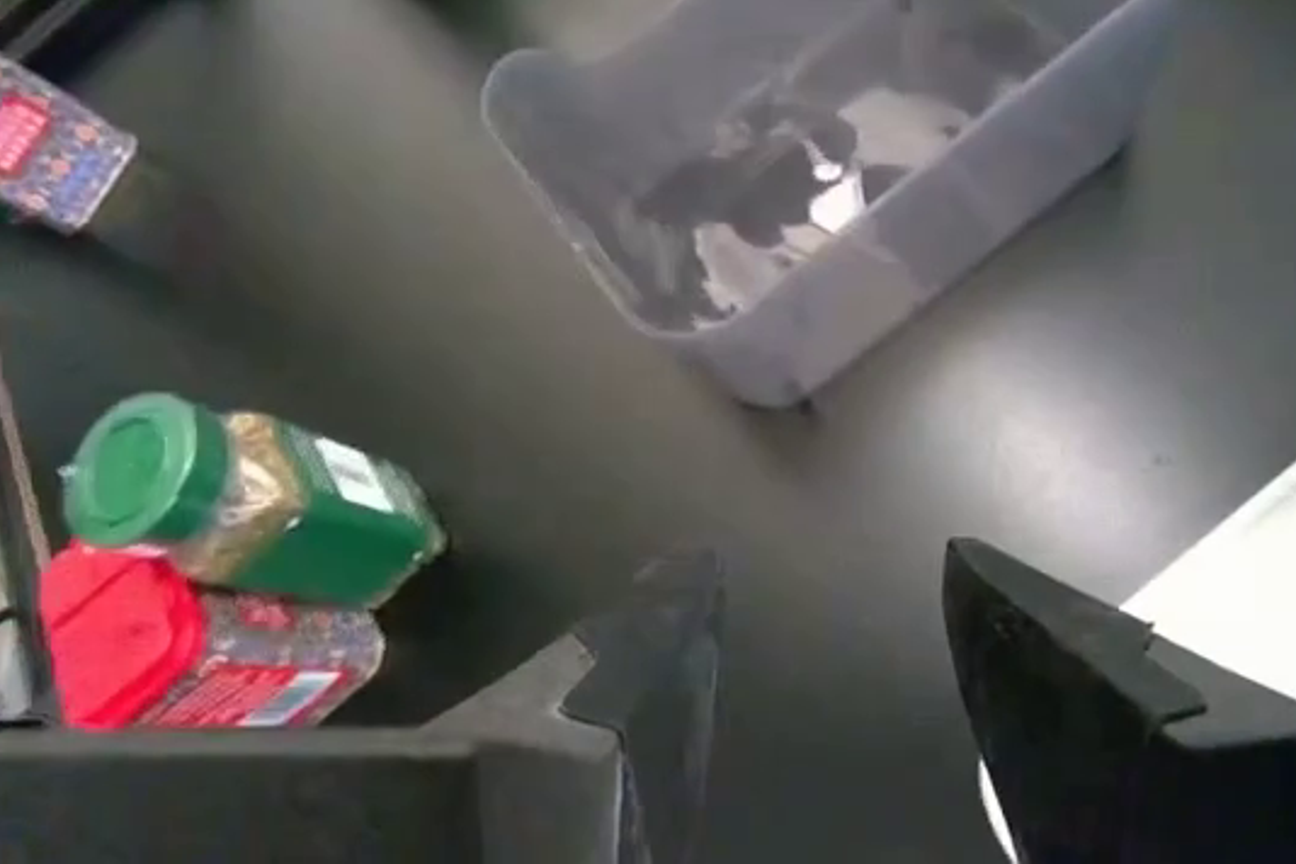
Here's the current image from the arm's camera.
If a marble started at the green lid and rolled straight toward the right edge of the photo, would it cross the photo's centre line? Return JSON. Answer: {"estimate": "yes"}
Would a small pan to the left move the green-lidded spice jar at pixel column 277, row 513 closer to the edge of the picture? Return JSON. Answer: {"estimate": "no"}
Suppose the green lid and a cup placed at the exact middle of the image trade positions. Which way does the green lid travel, left or right? Return JSON. Answer: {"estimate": "right"}
Suppose a toy car drives from the green-lidded spice jar straight to the photo's left side. Does it have to cross the middle of the photo? Return JSON. Answer: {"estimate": "no"}
